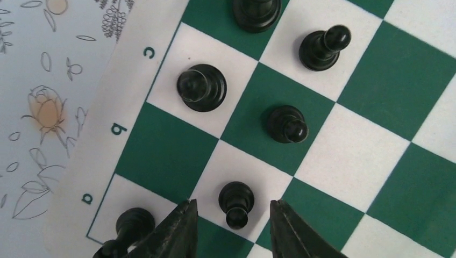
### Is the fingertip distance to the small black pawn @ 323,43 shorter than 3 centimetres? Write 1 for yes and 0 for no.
0

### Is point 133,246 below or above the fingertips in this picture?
below

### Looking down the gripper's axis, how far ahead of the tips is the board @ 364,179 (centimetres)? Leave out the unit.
1.2

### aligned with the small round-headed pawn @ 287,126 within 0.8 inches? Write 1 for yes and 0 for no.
0

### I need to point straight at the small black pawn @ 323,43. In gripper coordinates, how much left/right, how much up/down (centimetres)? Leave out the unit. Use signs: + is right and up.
[3.0, 6.4]

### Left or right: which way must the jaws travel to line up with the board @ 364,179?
right

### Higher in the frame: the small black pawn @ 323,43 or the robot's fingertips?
the small black pawn @ 323,43

